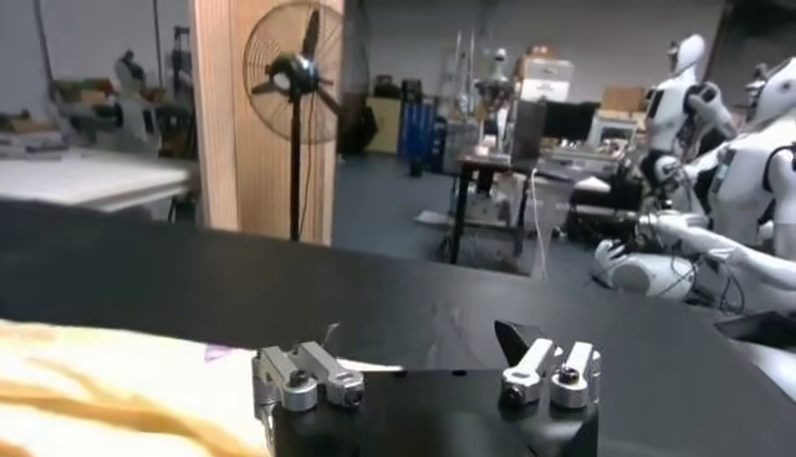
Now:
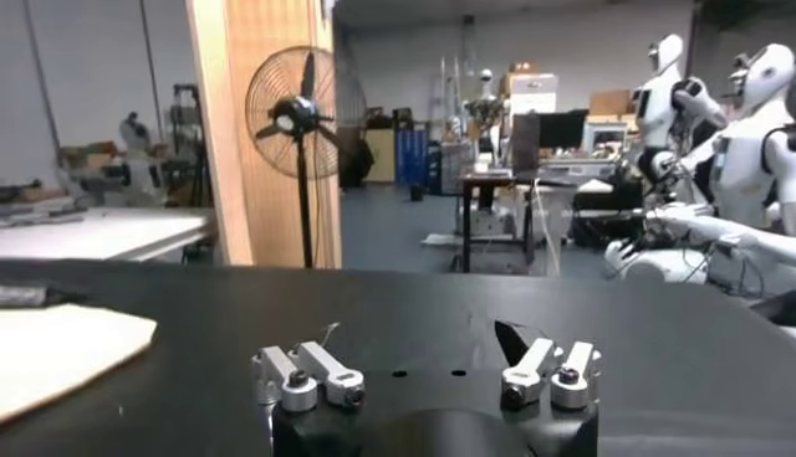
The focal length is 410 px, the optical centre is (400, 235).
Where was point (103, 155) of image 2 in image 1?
[98, 93]
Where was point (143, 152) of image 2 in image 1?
[138, 94]
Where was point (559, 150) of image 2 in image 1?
[564, 142]
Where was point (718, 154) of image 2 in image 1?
[721, 165]
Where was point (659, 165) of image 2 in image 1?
[661, 169]
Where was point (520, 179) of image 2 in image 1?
[518, 167]
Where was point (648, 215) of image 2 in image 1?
[641, 220]
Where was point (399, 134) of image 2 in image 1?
[406, 106]
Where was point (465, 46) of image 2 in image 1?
[484, 22]
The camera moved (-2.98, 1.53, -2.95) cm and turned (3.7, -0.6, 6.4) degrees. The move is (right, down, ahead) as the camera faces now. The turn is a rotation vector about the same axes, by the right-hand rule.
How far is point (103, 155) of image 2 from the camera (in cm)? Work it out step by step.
In image 1: (98, 93)
Lens distortion: small
Corrected for the turn = (98, 93) rotated by (-3.7, 0.6, -6.4) degrees = (98, 156)
Shift in x = 98 − 103 = -5 px, too small to triangulate
Depth by eye ≈ 388.9 cm
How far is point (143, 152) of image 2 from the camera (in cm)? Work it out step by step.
In image 1: (138, 94)
Lens distortion: small
Corrected for the turn = (138, 94) rotated by (-3.7, 0.6, -6.4) degrees = (136, 153)
Shift in x = 136 − 143 = -7 px, too small to triangulate
Depth by eye ≈ 277.5 cm
